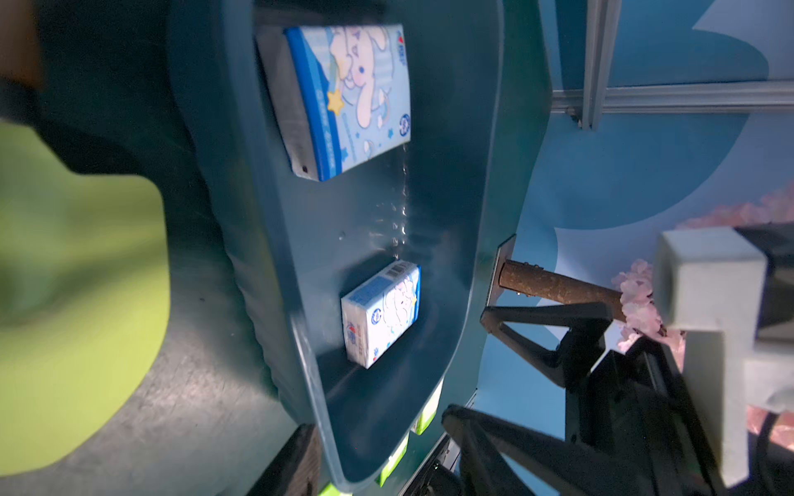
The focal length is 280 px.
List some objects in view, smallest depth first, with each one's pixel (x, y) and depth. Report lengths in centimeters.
- blue tissue pack: [340, 96]; 12.2 cm
- small white box: [376, 313]; 19.2 cm
- pink artificial flower: [645, 318]; 46.4 cm
- pink artificial flower: [639, 292]; 47.7 cm
- pink artificial flower: [643, 270]; 51.5 cm
- brown wooden branch: [528, 279]; 60.7 cm

